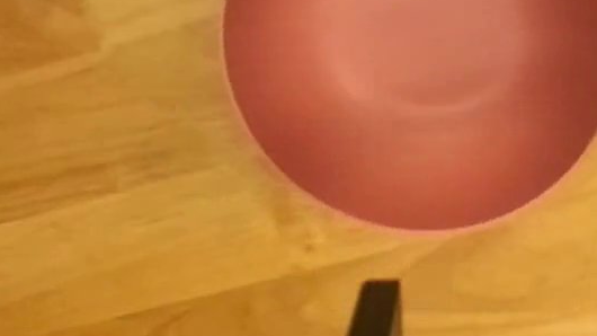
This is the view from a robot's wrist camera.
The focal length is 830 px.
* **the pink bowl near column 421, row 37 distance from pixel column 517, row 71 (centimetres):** 5.1
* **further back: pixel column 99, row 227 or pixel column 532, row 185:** pixel column 99, row 227
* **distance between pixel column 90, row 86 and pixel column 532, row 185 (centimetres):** 23.7
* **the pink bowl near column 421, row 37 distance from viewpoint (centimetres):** 41.8
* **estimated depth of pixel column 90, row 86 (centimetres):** 46.8
